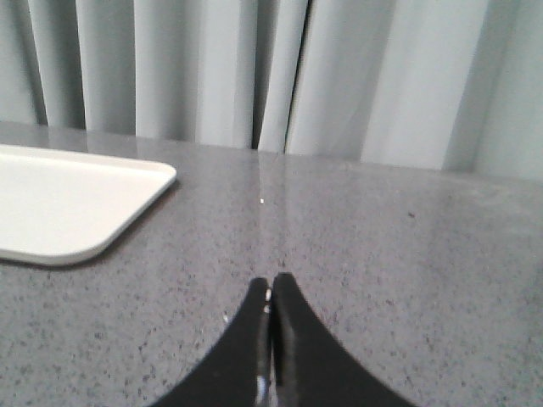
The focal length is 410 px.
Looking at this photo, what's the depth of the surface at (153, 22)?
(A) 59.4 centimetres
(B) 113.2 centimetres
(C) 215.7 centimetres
A
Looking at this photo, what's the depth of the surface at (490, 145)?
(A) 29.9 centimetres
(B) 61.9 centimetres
B
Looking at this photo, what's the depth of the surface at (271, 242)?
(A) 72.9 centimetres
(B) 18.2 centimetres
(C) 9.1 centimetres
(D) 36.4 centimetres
D
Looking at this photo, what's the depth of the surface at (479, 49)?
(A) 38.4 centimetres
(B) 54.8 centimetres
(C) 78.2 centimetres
B
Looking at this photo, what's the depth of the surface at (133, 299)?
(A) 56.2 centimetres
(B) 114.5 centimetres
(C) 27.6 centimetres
C
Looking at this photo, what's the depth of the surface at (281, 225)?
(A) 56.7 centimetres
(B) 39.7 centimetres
B
